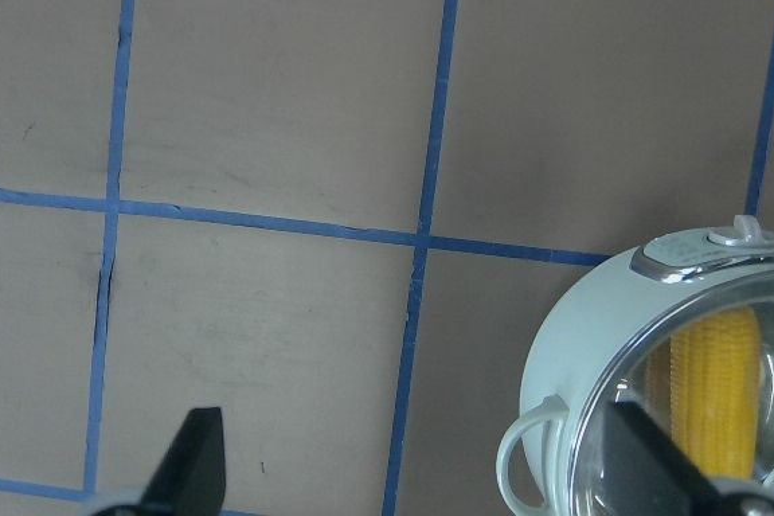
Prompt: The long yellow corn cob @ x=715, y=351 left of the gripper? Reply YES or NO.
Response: NO

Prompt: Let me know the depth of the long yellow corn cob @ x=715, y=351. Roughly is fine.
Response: 0.38 meters

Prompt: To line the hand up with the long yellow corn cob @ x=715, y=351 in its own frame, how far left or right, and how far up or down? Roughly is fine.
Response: 0.21 meters right / 0.06 meters down

